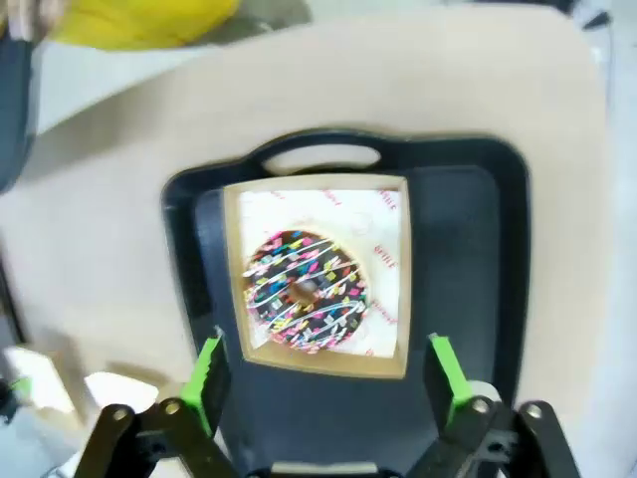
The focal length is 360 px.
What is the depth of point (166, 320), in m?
0.363
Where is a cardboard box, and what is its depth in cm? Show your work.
Location: (273, 354)
Edges: (317, 174), (317, 371)
Apparent size = 371 - 174 = 197 px
True size ≈ 15.1 cm
Depth = focal length * true size / apparent size = 360 * 15.1 / 197 = 27.6 cm
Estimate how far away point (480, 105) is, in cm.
22.7
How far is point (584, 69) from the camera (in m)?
0.194
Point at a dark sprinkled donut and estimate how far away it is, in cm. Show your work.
Location: (306, 286)
Edges: (257, 251), (352, 332)
Apparent size = sqrt((352 - 257)^2 + (332 - 251)^2) = 125 px
True size ≈ 8.8 cm
Depth = focal length * true size / apparent size = 360 * 8.8 / 125 = 25.3 cm
